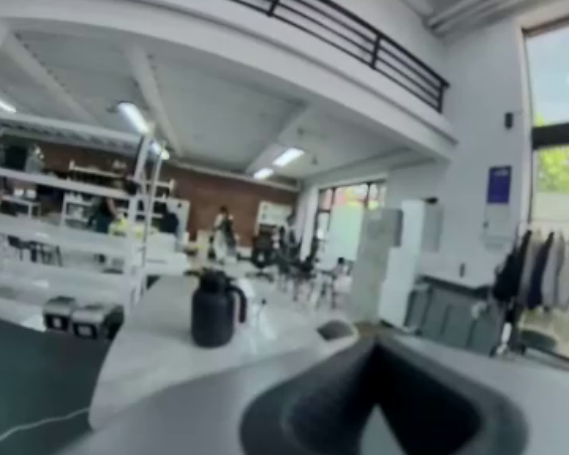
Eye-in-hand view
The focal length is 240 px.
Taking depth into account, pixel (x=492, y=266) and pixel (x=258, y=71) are 3.08 m apart.
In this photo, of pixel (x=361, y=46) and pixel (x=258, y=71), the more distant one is pixel (x=361, y=46).
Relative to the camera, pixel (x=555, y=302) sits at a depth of 1.09 m.
